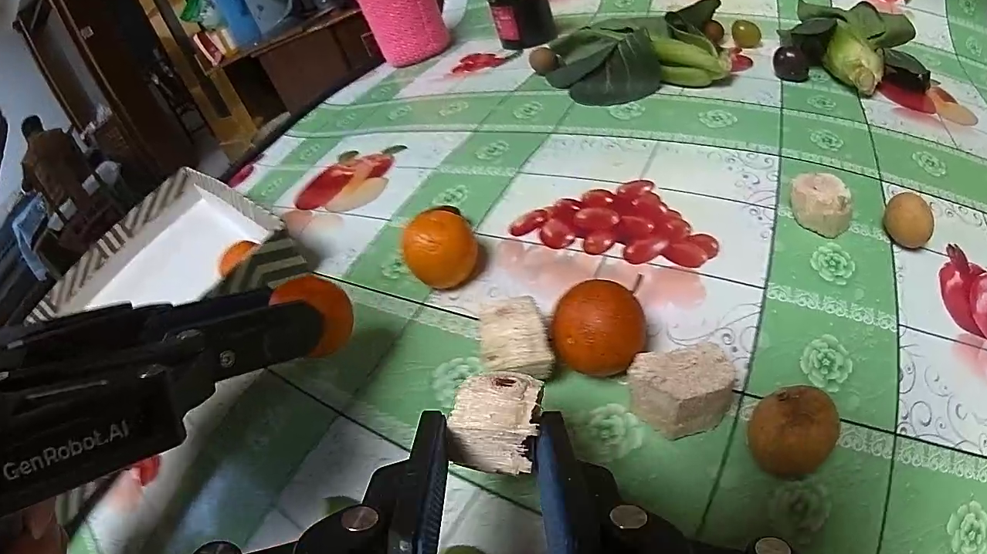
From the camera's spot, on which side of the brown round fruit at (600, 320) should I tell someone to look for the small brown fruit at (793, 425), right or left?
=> right
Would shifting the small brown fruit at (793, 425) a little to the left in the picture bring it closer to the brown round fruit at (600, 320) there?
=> yes
